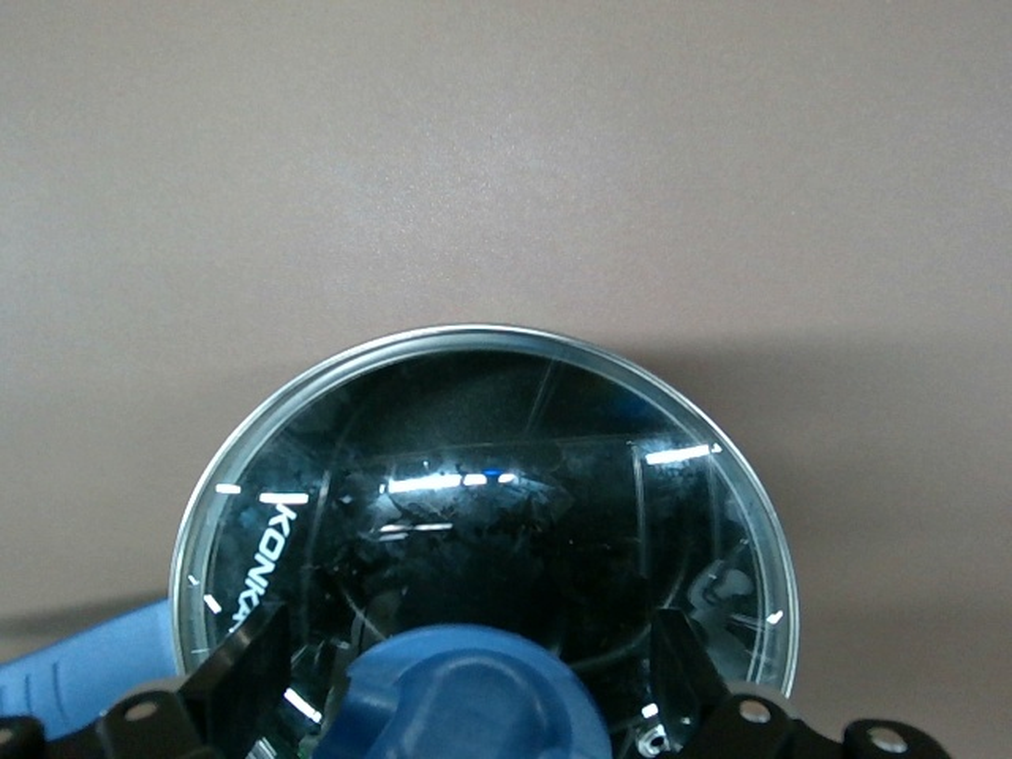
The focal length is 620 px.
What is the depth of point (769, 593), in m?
0.168
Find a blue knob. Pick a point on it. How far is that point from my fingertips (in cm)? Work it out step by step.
Where the fingertips would meet: pixel (472, 618), depth ≈ 16.4 cm
Blue knob: pixel (476, 704), depth ≈ 12.3 cm
Ahead = object depth - fingertip depth = 12.3 - 16.4 = -4.1 cm
Right of the fingertips ≈ 0.3 cm
Down from the fingertips ≈ 0.2 cm
Straight-line distance = sqrt(ahead^2 + right^2 + down^2) = sqrt((-4.1)^2 + 0.3^2 + 0.2^2) = 4.1 cm
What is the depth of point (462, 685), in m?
0.124
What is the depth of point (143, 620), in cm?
18.6
